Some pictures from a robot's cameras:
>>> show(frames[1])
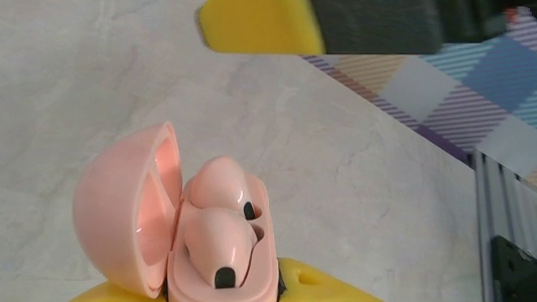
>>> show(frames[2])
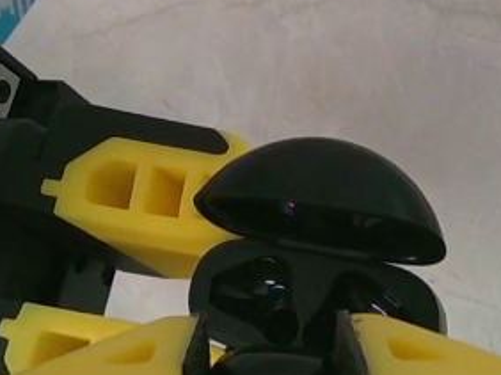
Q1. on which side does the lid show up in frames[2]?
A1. right

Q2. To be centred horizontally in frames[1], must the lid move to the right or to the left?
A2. right

